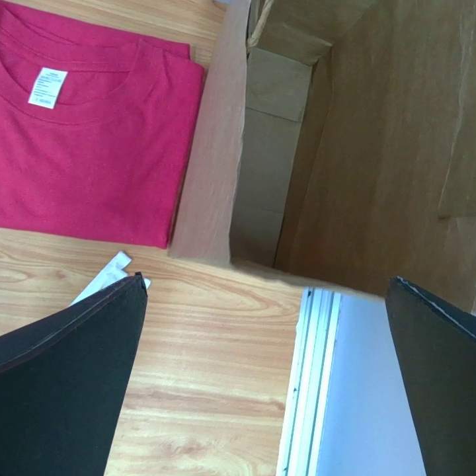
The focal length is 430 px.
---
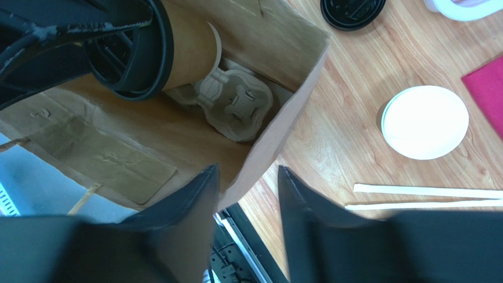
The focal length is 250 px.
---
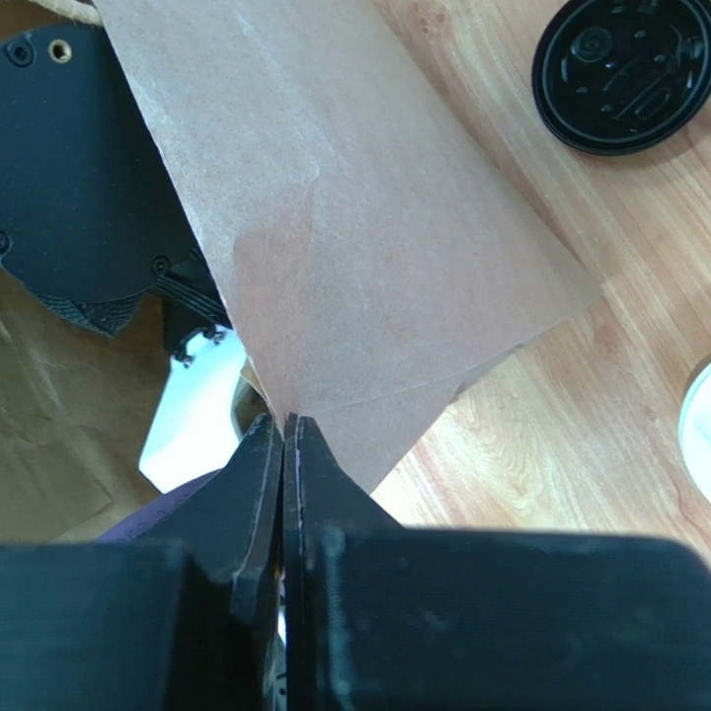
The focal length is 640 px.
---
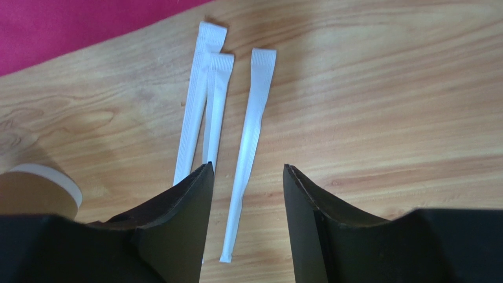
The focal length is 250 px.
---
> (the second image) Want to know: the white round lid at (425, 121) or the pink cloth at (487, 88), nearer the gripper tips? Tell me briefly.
That would be the white round lid.
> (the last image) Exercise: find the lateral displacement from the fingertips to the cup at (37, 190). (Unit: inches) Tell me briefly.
6.7 inches left or so.
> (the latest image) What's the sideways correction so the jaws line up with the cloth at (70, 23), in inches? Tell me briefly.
3.7 inches left, roughly.
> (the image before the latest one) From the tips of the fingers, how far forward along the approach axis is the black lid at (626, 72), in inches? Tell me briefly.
10.1 inches ahead.
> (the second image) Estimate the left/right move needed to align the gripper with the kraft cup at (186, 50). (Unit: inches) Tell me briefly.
2.0 inches left, approximately.
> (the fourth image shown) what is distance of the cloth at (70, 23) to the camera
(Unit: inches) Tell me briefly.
I'd estimate 5.3 inches.
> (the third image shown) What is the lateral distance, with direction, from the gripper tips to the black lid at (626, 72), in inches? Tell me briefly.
7.4 inches right.
